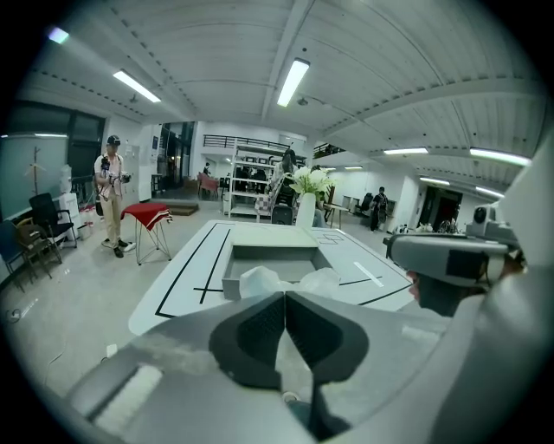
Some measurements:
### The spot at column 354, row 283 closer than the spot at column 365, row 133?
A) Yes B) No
A) Yes

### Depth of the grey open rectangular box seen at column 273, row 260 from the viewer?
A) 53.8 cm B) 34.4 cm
B) 34.4 cm

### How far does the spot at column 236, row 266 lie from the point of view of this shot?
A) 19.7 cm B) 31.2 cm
B) 31.2 cm

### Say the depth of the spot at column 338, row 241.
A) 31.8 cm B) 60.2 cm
B) 60.2 cm

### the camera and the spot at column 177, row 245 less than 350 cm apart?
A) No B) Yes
B) Yes

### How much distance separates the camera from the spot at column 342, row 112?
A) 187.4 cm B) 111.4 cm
A) 187.4 cm

